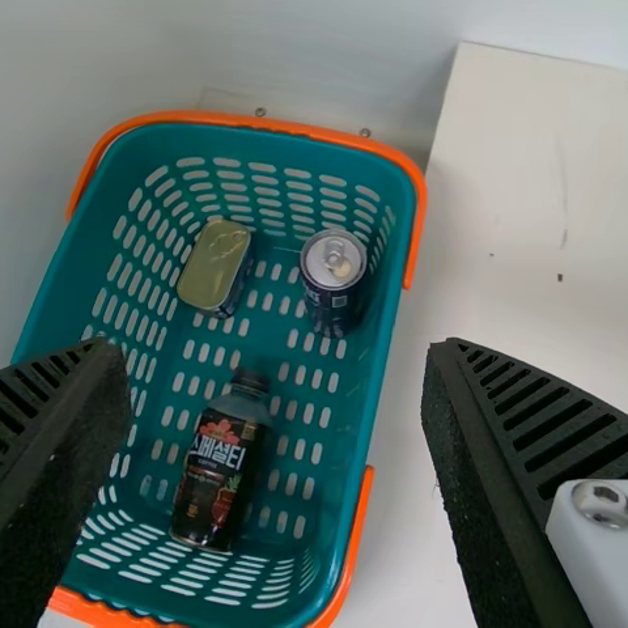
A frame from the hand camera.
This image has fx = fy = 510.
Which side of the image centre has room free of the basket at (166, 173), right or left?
right
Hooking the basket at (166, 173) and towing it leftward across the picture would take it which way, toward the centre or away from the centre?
away from the centre
